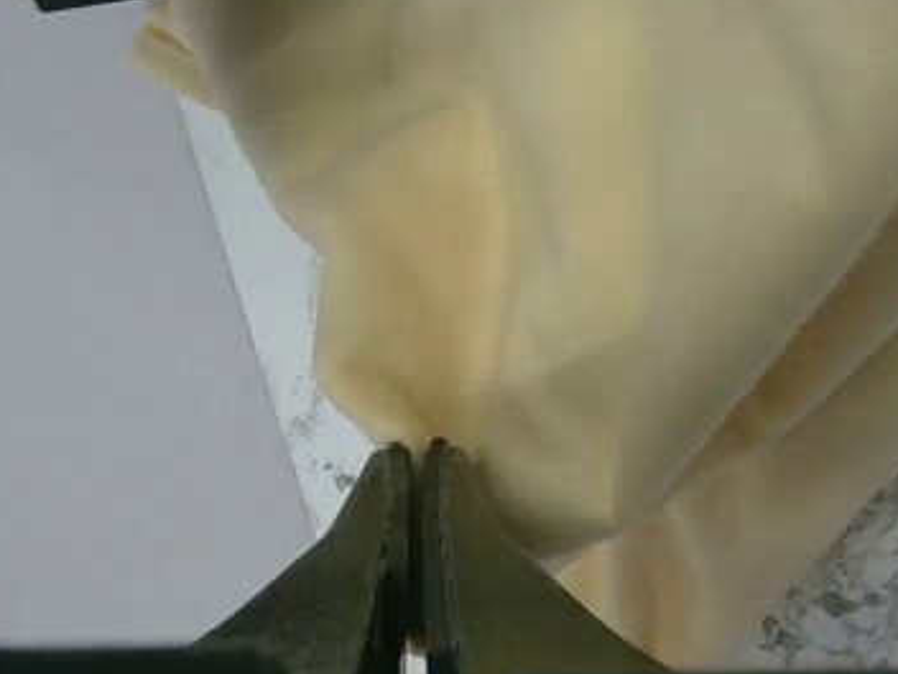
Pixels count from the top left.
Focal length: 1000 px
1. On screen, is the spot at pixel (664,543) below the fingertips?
Yes.
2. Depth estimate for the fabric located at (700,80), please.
From the viewpoint of this photo, the fabric is 13.1 cm away.
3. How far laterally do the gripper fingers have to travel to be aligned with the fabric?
The side offset from the fingertips to the fabric works out to 3.7 cm right.
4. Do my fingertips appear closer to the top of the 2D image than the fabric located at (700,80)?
No.
